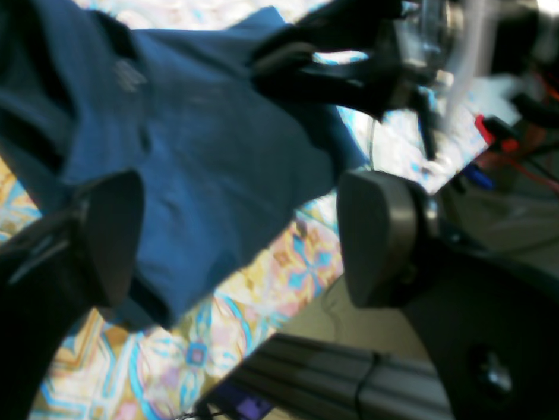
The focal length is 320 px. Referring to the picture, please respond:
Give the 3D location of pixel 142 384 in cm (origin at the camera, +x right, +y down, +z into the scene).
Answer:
(-8.1, 10.3, 18.3)

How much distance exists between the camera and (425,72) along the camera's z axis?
0.195 metres

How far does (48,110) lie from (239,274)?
0.159 meters

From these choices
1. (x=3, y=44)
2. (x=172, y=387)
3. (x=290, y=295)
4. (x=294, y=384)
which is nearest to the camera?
(x=3, y=44)

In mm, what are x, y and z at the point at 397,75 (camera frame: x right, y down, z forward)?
(68, -79, 195)

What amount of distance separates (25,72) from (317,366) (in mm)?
334

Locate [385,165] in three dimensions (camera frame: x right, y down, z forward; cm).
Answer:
(12.1, -5.2, 38.6)

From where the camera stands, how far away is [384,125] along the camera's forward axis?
0.404 metres

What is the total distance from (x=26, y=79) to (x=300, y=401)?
0.351 metres

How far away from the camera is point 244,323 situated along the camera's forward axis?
23.3 centimetres

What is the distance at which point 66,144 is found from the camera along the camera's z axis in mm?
164

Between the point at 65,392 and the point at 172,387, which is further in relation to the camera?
the point at 172,387

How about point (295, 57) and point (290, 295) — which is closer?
point (295, 57)

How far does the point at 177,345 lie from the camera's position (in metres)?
0.200

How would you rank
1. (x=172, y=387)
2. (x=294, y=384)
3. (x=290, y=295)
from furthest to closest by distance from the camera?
(x=294, y=384)
(x=290, y=295)
(x=172, y=387)

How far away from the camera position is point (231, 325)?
0.227 metres

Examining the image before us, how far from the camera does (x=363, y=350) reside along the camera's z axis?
1.061 feet

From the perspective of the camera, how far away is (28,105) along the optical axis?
16.0cm

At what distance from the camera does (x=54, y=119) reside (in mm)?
165

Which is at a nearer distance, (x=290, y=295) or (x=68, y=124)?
(x=68, y=124)

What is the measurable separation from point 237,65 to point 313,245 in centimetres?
16.2

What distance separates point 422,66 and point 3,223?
0.811 ft

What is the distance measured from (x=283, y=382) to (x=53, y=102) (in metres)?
0.330
